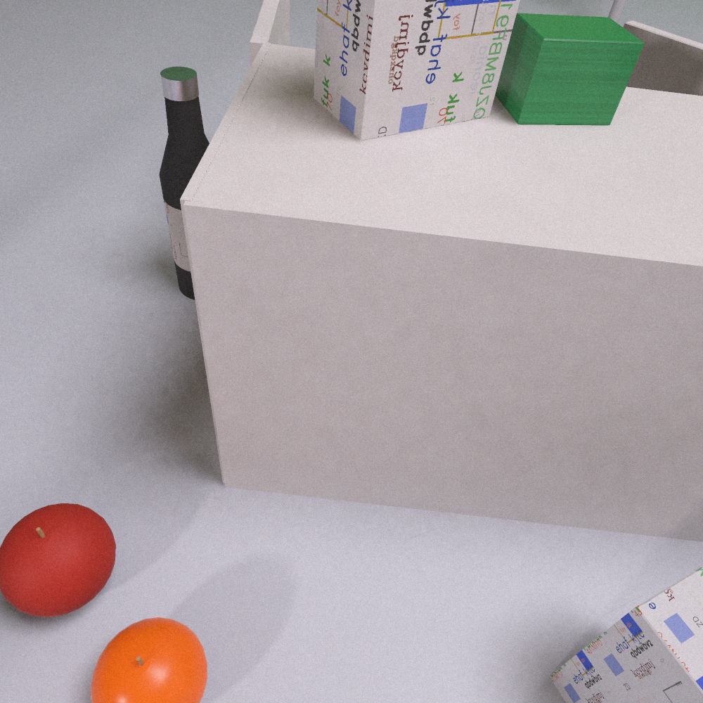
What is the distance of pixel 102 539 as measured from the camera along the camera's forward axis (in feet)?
1.267

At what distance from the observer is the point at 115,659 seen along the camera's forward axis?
0.330 m

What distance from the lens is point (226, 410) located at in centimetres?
39.9

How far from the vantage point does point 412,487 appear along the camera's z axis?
45.4 centimetres

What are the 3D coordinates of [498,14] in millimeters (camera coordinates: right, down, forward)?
(85, -194, 329)

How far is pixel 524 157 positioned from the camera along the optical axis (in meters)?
0.345

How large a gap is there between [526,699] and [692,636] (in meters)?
0.143

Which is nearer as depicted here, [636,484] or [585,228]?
[585,228]

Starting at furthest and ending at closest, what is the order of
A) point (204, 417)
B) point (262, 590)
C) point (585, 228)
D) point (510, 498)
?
point (204, 417), point (510, 498), point (262, 590), point (585, 228)

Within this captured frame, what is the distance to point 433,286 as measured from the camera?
0.999 ft

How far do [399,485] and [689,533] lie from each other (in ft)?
0.809

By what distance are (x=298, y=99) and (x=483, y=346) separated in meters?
0.201

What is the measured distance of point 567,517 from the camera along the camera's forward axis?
1.538ft

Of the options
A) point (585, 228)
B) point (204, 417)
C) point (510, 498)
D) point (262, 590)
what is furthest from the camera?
point (204, 417)

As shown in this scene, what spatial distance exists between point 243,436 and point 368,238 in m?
0.201

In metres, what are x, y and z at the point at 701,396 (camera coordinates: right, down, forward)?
(0.215, 0.027, 0.350)

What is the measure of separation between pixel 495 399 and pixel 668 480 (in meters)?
0.162

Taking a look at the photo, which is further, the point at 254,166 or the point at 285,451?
the point at 285,451

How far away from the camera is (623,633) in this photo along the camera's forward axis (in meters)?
0.314

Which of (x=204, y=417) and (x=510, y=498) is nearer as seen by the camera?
(x=510, y=498)

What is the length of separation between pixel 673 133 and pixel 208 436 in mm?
431

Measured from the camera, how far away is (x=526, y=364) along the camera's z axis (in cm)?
34.2

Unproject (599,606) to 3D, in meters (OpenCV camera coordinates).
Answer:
(0.189, 0.195, 0.435)
